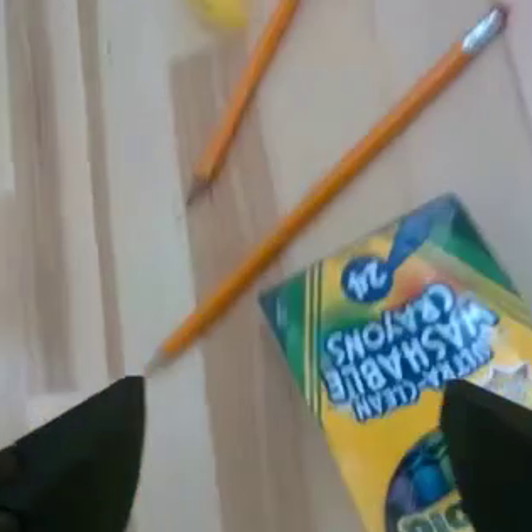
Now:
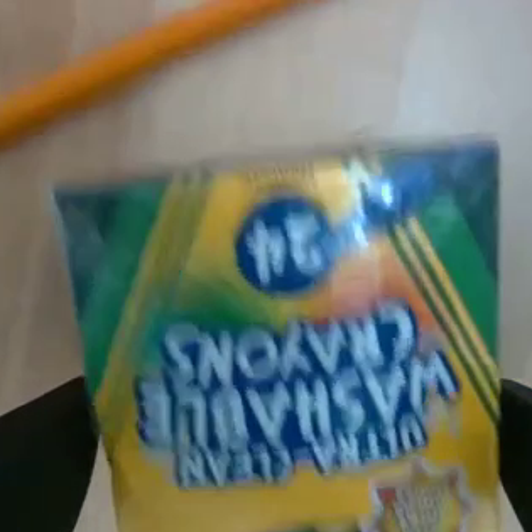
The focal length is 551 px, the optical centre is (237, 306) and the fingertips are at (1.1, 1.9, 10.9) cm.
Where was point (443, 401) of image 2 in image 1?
[490, 327]
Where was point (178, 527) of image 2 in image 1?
[369, 448]
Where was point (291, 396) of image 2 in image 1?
[400, 351]
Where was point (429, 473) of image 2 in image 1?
[505, 371]
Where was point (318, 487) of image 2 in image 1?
[436, 398]
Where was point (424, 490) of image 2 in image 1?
[506, 382]
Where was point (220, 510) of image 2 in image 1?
[388, 430]
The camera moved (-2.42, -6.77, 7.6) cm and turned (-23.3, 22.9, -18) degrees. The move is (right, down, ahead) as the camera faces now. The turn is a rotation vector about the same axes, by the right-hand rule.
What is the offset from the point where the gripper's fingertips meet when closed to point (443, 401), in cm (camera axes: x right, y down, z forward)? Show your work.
Match in image 1: (490, 327)
Lens distortion: small
With the camera's turn undone = (490, 327) rotated by (23.3, -22.9, 18) degrees = (277, 145)
Shift in y = 145 - 401 = -256 px
Pixels from centre = 145 - 306 = -161 px
Depth = (focal length · move down - pixels from centre · move ahead) / shift = (551 · (-6.77) - (-161) · 7.6) / (-256) = (-3730.27 - (-1223.6)) / (-256) = -2506.67 / (-256) = 9.8 cm
Right of the camera = (x - centre x) · depth / focal length = (443 - 237) · 9.8 / 551 = 3.7 cm
Down from the camera = (y - centre y) · depth / focal length = (401 - 306) · 9.8 / 551 = 1.7 cm
From the fingertips = (right, down, depth) - fingertips = (3.7, 1.7, 9.8) - (1.1, 1.9, 10.9) = (2.6, -0.2, -1.1) cm
Between the fingers? maybe
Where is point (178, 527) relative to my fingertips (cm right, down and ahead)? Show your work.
Match in image 1: (369, 448)
Lens distortion: small
With the camera's turn undone = (369, 448) rotated by (23.3, -22.9, 18) degrees = (132, 219)
Shift in y = 219 - 527 = -308 px
Pixels from centre = 219 - 306 = -87 px
Depth = (focal length · move down - pixels from centre · move ahead) / shift = (551 · (-6.77) - (-87) · 7.6) / (-308) = (-3730.27 - (-661.2)) / (-308) = -3069.07 / (-308) = 10.0 cm
Right of the camera = (x - centre x) · depth / focal length = (178 - 237) · 10.0 / 551 = -1.1 cm
Down from the camera = (y - centre y) · depth / focal length = (527 - 306) · 10.0 / 551 = 4.0 cm
From the fingertips = (right, down, depth) - fingertips = (-1.1, 4.0, 10.0) - (1.1, 1.9, 10.9) = (-2.2, 2.1, -0.9) cm
Between the fingers? maybe
